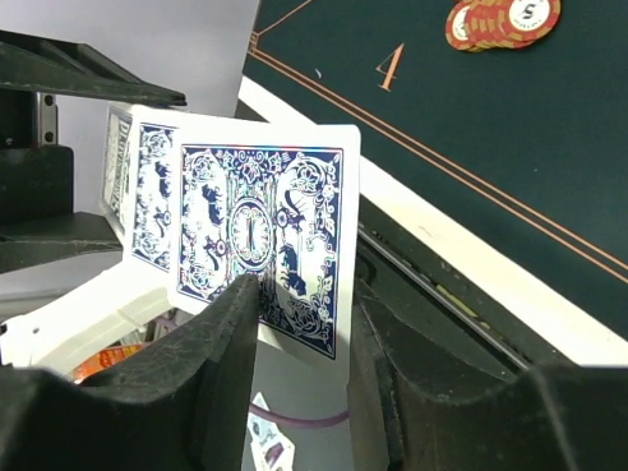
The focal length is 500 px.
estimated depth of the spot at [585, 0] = 0.327 metres
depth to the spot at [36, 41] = 0.243 metres
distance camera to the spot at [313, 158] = 0.132 metres
